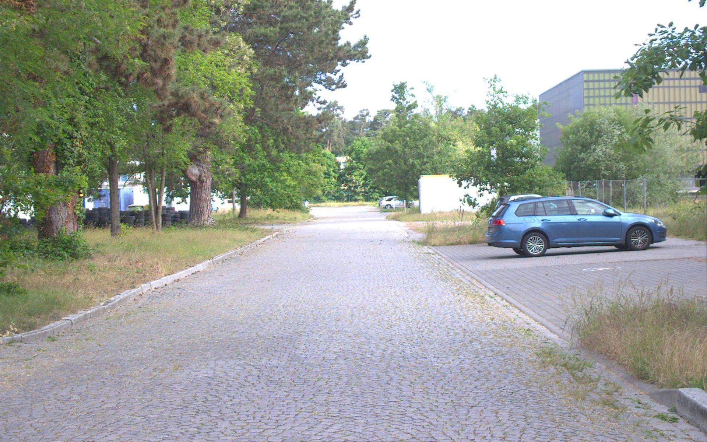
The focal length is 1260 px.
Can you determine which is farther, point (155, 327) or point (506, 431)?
point (155, 327)

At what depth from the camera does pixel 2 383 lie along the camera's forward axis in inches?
436

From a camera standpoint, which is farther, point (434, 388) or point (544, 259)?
point (544, 259)

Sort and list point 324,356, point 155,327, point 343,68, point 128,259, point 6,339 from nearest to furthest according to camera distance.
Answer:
1. point 324,356
2. point 6,339
3. point 155,327
4. point 128,259
5. point 343,68

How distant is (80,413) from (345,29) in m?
39.9

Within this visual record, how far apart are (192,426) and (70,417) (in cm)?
106

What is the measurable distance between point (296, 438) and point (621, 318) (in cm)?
551

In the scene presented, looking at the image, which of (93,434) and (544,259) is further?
(544,259)

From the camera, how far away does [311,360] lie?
11512 millimetres

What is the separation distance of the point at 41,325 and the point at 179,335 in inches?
80.3

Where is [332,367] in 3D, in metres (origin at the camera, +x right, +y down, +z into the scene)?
(-0.17, 1.31, 11.09)

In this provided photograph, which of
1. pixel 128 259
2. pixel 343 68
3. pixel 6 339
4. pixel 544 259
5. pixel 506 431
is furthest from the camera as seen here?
pixel 343 68

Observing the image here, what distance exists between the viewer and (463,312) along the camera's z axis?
54.5 ft

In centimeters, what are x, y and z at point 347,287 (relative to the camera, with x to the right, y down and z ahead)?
(-7, 118, 2105)

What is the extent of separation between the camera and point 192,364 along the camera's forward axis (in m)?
11.6

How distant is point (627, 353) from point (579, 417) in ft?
8.52

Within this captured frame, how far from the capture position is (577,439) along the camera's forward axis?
7.74m

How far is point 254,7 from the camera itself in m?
43.8

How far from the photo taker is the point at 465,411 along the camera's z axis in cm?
891

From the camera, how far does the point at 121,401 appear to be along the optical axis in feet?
31.3

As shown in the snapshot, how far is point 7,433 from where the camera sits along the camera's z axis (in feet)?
27.5

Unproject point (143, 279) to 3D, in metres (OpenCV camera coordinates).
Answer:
(-3.76, 1.12, 22.79)

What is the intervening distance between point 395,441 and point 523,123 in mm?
36323
